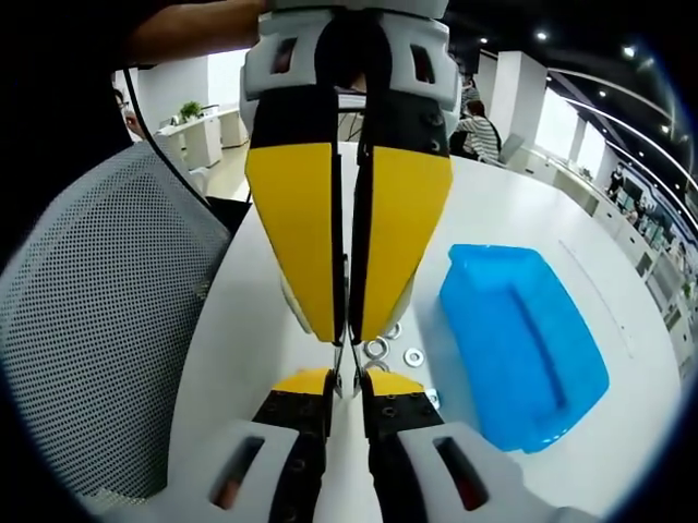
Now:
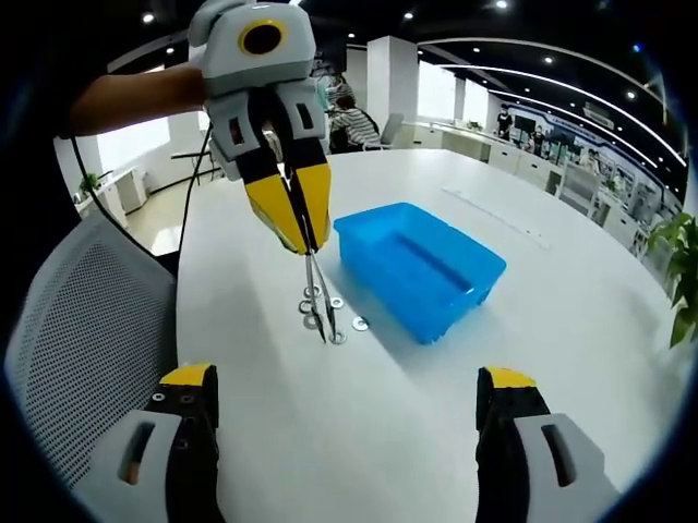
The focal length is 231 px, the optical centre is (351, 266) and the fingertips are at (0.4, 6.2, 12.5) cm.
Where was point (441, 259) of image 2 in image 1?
[546, 342]
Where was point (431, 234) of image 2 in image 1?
[549, 305]
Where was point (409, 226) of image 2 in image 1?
[530, 283]
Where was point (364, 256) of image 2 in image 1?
[469, 305]
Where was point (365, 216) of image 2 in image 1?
[487, 251]
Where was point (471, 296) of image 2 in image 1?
[565, 420]
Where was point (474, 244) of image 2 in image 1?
[589, 340]
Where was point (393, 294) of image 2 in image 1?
[485, 376]
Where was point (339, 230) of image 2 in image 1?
[453, 258]
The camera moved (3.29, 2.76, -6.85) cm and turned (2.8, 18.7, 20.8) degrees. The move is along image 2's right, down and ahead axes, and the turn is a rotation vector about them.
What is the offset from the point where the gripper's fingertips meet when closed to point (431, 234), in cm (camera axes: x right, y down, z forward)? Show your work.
In image 1: (549, 305)
Lens distortion: too large to triangulate
Depth by eye ≈ 28.6 cm
Right of the camera ≈ 10.4 cm
Down from the camera ≈ -4.1 cm
From the fingertips = (right, down, depth) − fingertips = (10.4, -4.1, 28.6) − (0.4, 6.2, 12.5) = (10.0, -10.3, 16.1) cm
Between the fingers? no
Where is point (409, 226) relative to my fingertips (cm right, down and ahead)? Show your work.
In image 1: (530, 283)
Lens distortion: too large to triangulate
Depth by eye ≈ 31.5 cm
Right of the camera ≈ 8.2 cm
Down from the camera ≈ -5.7 cm
From the fingertips = (right, down, depth) − fingertips = (8.2, -5.7, 31.5) − (0.4, 6.2, 12.5) = (7.8, -11.9, 19.0) cm
Between the fingers? no
